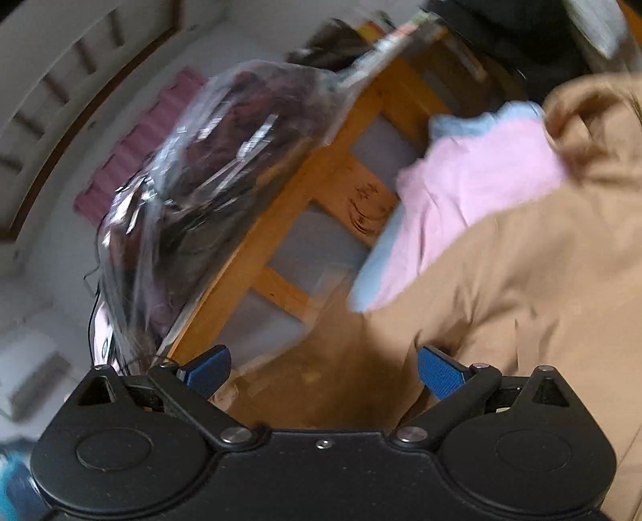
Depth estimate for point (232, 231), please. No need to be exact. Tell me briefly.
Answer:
Close to 18 inches.
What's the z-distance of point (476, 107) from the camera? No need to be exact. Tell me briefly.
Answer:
26 inches from the camera.
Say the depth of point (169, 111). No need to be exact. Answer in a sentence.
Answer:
It's 97 inches away.
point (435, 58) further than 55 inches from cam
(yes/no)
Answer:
no
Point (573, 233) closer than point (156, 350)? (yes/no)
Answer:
yes
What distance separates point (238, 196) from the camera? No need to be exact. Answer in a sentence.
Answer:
I'd estimate 17 inches.
